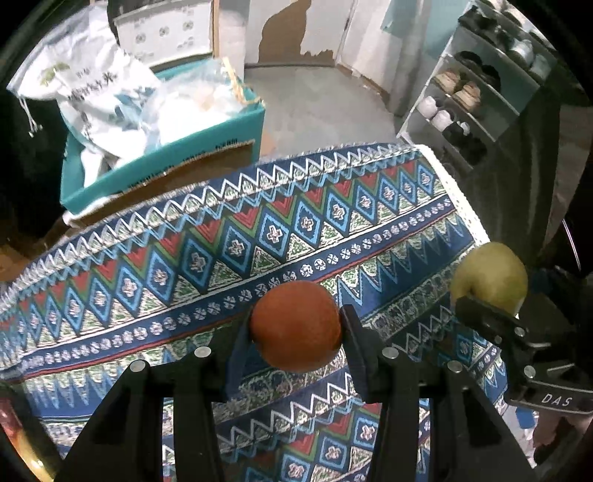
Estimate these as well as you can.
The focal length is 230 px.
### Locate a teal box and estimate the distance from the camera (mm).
(162, 159), 262 mm

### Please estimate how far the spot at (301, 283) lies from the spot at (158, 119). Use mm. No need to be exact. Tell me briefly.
approx 345 mm

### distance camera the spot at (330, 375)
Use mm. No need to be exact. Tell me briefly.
Around 173 mm.

